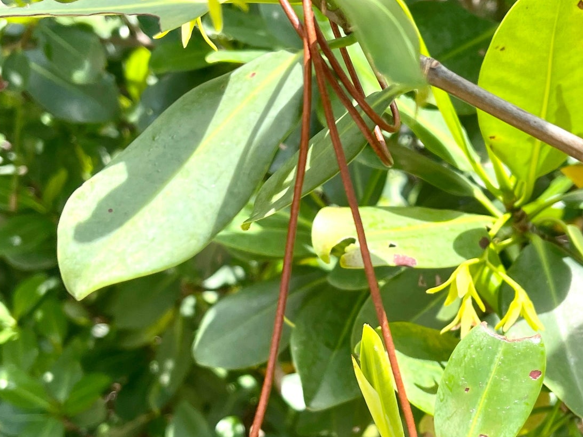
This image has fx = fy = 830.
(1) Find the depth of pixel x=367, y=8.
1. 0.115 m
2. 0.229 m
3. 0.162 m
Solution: 3.
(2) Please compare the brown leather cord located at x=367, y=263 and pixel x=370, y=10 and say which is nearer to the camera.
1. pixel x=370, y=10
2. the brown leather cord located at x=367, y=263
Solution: 1.
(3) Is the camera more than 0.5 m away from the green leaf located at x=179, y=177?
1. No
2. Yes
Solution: 1.
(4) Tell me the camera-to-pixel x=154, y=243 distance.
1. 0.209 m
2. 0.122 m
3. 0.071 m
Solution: 1.
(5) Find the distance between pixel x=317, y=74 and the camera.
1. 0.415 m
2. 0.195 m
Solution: 2.
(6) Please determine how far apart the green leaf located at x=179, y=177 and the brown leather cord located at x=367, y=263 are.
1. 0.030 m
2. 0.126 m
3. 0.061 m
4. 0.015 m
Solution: 3.
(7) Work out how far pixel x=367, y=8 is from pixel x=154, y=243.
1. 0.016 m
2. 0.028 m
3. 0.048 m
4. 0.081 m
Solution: 4.
